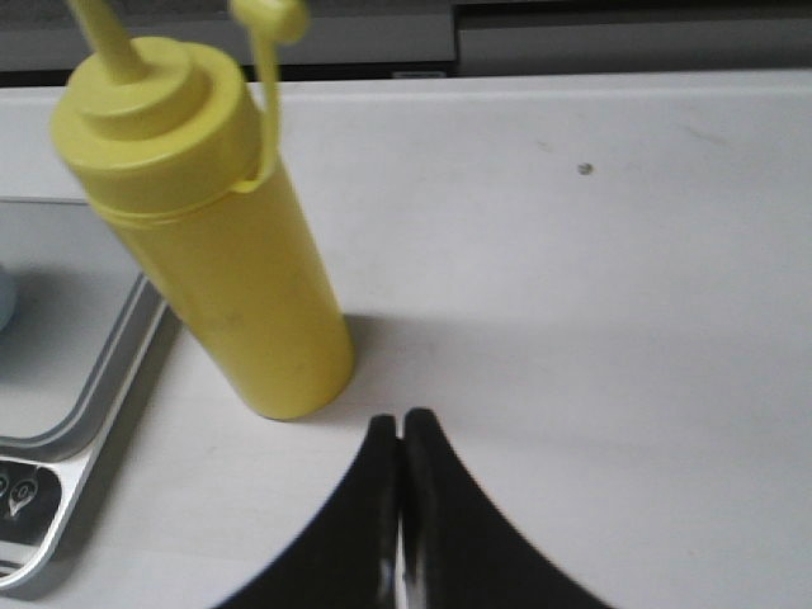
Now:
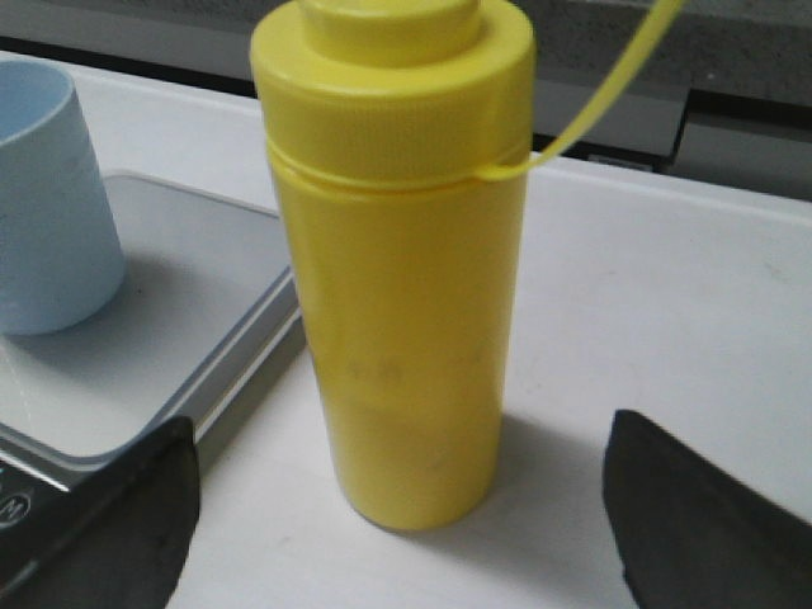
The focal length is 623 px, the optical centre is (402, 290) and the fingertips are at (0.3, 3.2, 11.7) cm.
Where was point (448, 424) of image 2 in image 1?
[294, 340]
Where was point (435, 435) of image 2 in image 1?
[288, 349]
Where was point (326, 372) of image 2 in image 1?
[196, 330]
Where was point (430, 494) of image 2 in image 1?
[304, 388]
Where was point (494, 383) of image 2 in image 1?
[321, 302]
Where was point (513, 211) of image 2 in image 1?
[277, 198]
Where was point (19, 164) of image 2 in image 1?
out of view
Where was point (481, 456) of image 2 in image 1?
[333, 352]
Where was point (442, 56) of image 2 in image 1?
[182, 119]
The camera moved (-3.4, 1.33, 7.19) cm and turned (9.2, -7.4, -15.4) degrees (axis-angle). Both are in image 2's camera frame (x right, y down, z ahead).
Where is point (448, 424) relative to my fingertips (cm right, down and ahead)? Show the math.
Match in image 1: (294, 340)
Lens distortion: small
Without the rotation = (294, 340) rotated by (-9.2, 7.4, 15.4) degrees = (350, 420)
Disparity in x = 350 - 448 = -98 px
Pixels from centre = 350 - 402 = -52 px
Depth = (focal length × move right - pixels from centre × move ahead) / disparity = (623 × (-3.4) - (-52) × 7.19) / (-98) = (-2118.2 - (-373.88)) / (-98) = -1744.32 / (-98) = 17.8 cm
Right of the camera = (x - centre x) × depth / focal length = (448 - 402) × 17.8 / 623 = 1.3 cm
Down from the camera = (y - centre y) × depth / focal length = (424 - 290) × 17.8 / 623 = 3.8 cm
Offset = (right, down, depth) - fingertips = (1.3, 3.8, 17.8) - (0.3, 3.2, 11.7) = (1.0, 0.6, 6.1) cm
Between the fingers? no
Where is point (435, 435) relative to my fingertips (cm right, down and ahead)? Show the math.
Match in image 1: (288, 349)
Lens distortion: small
Without the rotation = (288, 349) rotated by (-9.2, 7.4, 15.4) degrees = (342, 427)
Disparity in x = 342 - 435 = -93 px
Pixels from centre = 342 - 402 = -60 px
Depth = (focal length × move right - pixels from centre × move ahead) / disparity = (623 × (-3.4) - (-60) × 7.19) / (-93) = (-2118.2 - (-431.4)) / (-93) = -1686.8 / (-93) = 18.1 cm
Right of the camera = (x - centre x) × depth / focal length = (435 - 402) × 18.1 / 623 = 1.0 cm
Down from the camera = (y - centre y) × depth / focal length = (435 - 290) × 18.1 / 623 = 4.2 cm
Offset = (right, down, depth) - fingertips = (1.0, 4.2, 18.1) - (0.3, 3.2, 11.7) = (0.7, 1.0, 6.4) cm
Between the fingers? no
